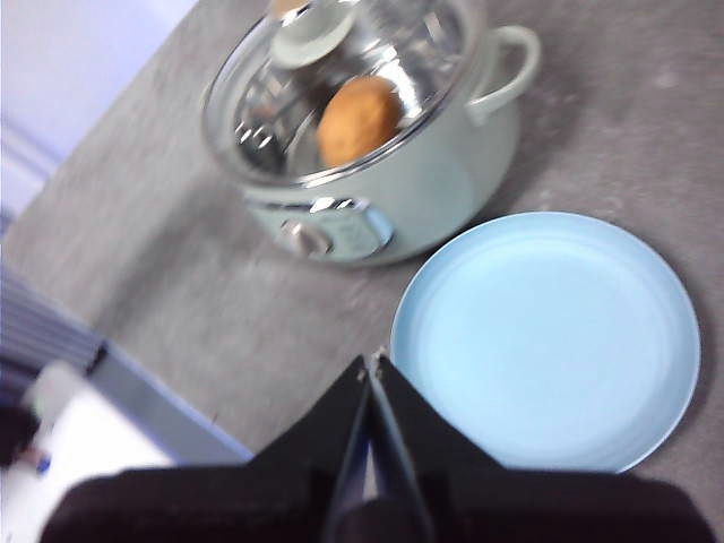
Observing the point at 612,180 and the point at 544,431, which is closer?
the point at 544,431

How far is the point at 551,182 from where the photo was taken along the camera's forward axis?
0.434 meters

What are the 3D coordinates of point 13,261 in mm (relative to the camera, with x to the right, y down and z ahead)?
(-501, -11, 717)

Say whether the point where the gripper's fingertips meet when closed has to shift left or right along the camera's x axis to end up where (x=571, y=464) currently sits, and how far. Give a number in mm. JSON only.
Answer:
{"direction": "right", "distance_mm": 127}

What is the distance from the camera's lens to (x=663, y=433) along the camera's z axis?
0.302 metres

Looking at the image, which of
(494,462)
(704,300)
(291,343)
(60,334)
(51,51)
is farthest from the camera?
(60,334)

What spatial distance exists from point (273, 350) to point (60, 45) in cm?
109.4

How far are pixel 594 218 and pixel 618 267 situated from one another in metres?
0.039

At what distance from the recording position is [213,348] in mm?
493

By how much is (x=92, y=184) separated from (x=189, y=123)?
0.169 metres

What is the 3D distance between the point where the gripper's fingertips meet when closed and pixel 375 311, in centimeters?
30.8

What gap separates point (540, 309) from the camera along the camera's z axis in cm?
38.0

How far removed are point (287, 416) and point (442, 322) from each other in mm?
151

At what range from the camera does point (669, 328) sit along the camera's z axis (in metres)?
0.336

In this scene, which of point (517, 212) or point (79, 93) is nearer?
point (517, 212)

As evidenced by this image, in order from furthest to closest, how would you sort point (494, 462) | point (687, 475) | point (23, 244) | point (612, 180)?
point (23, 244), point (612, 180), point (687, 475), point (494, 462)

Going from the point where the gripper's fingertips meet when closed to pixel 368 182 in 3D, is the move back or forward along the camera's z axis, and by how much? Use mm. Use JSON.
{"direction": "forward", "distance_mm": 218}

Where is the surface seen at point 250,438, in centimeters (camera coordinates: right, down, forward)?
(-10.1, 14.2, 43.0)

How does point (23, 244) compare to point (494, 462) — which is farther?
point (23, 244)

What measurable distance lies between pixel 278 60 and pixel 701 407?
366 millimetres

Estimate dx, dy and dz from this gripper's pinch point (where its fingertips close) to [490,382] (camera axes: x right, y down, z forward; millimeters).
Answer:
(86, 56, 235)

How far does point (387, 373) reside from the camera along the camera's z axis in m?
0.117

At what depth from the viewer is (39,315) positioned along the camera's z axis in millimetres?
1419

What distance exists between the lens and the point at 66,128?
4.202ft

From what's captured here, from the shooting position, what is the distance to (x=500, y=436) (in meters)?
0.350

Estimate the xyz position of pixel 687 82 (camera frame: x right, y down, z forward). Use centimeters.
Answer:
(26.4, -15.7, 42.7)

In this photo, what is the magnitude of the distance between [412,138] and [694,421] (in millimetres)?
249
